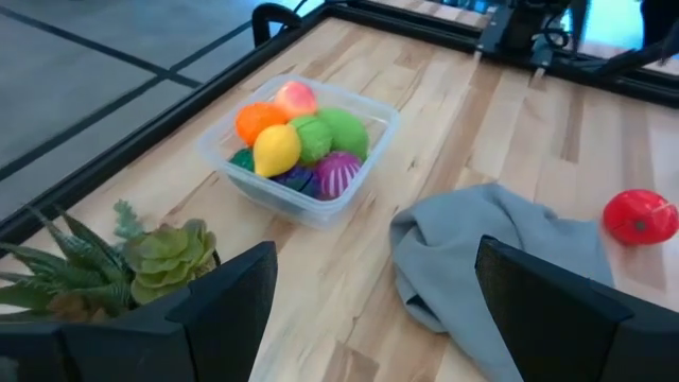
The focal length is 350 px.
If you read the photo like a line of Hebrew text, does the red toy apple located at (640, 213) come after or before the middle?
before
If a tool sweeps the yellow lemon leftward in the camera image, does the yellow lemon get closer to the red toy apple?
no
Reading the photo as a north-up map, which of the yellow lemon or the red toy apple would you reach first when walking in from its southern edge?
the red toy apple
